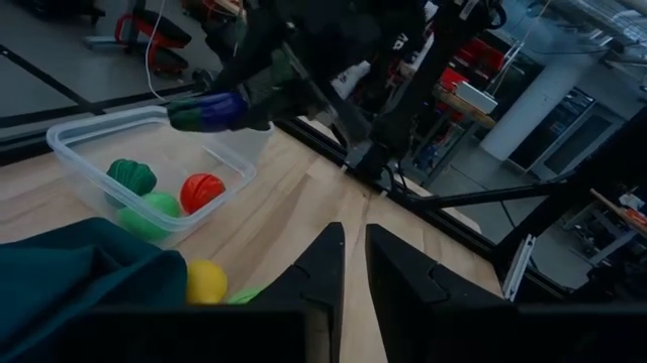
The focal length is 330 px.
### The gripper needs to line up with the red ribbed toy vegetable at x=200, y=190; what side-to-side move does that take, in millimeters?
left: 158 millimeters

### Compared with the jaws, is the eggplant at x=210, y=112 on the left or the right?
left

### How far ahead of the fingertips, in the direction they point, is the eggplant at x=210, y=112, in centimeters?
17.6 centimeters

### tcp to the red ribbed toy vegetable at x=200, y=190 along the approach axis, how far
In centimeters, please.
26.1 centimeters

